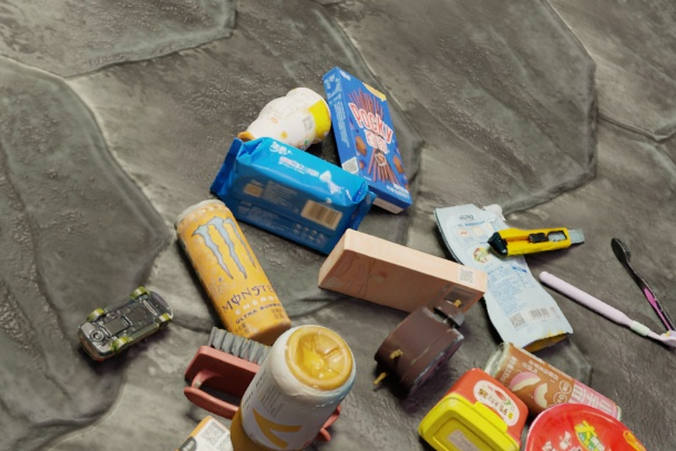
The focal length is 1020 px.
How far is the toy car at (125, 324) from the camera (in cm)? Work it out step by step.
Opposite edges: (81, 347), (163, 299)
Actual size parallel to the image plane ≈ 8.6 cm
Size in the image = sqrt((163 - 81)^2 + (347 - 299)^2) = 95 px
Distance from the camera = focal length * actual size / size in the image = 1020 * 8.6 / 95 = 92.3 cm
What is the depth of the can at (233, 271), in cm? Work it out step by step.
Opposite edges: (193, 204), (268, 344)
Actual size parallel to the image plane ≈ 15.3 cm
Size in the image = sqrt((268 - 193)^2 + (344 - 204)^2) = 159 px
Distance from the camera = focal length * actual size / size in the image = 1020 * 15.3 / 159 = 98.2 cm
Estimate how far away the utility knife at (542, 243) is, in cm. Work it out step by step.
Opposite edges: (488, 241), (584, 241)
Actual size parallel to the image plane ≈ 11.2 cm
Size in the image = 584 - 488 = 96 px
Distance from the camera = focal length * actual size / size in the image = 1020 * 11.2 / 96 = 119.0 cm
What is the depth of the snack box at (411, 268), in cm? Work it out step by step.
Opposite edges: (327, 256), (480, 299)
Actual size parallel to the image plane ≈ 16.5 cm
Size in the image = sqrt((480 - 327)^2 + (299 - 256)^2) = 159 px
Distance from the camera = focal length * actual size / size in the image = 1020 * 16.5 / 159 = 105.8 cm
